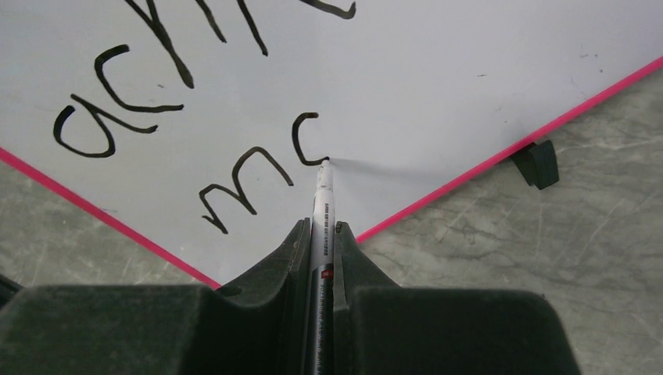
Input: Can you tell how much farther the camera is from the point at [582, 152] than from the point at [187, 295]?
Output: 7.0 inches.
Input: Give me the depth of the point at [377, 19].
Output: 5.9 inches.
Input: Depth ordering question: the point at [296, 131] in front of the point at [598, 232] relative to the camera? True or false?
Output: True.
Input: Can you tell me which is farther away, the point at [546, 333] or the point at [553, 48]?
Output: The point at [553, 48].
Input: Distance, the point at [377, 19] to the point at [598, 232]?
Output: 7.5 inches.
